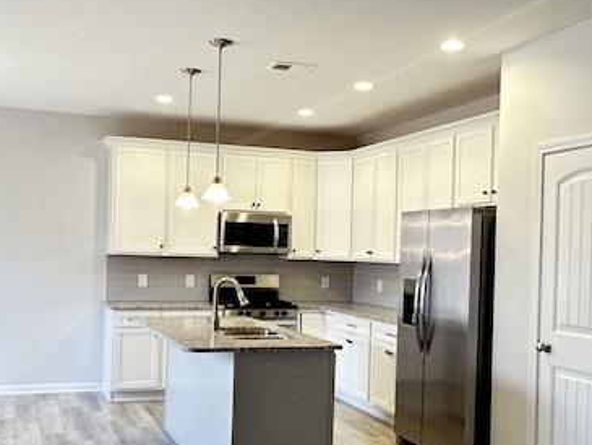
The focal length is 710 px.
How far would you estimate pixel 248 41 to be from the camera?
4.39 metres

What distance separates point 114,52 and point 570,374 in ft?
11.0

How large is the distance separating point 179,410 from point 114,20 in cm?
263

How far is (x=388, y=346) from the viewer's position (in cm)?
580

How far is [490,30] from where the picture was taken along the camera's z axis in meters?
4.06

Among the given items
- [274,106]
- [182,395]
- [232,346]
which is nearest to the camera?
[232,346]

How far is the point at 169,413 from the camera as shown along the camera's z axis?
206 inches

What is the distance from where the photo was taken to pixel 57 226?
21.9 feet

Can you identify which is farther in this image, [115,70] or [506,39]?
[115,70]

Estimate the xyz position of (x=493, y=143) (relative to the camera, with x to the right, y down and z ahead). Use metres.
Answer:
(1.35, -0.53, 4.95)

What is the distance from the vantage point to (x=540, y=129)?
13.6 feet

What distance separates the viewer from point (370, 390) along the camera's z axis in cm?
602

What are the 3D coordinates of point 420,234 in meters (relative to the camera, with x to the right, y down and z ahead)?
(0.87, 0.09, 4.99)

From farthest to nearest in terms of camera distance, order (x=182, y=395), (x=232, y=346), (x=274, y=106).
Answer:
(x=274, y=106) > (x=182, y=395) > (x=232, y=346)

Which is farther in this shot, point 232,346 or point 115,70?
point 115,70

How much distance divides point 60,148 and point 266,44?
3067 millimetres

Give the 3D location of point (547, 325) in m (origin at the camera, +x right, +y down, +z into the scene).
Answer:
(1.41, 0.58, 4.01)

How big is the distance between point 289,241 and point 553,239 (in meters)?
3.52

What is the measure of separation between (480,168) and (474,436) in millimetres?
1838

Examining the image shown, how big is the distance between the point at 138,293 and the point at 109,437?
1999 mm

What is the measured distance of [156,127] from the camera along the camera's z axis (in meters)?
7.18

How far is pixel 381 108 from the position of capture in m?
6.33

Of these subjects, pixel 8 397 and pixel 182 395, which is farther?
pixel 8 397
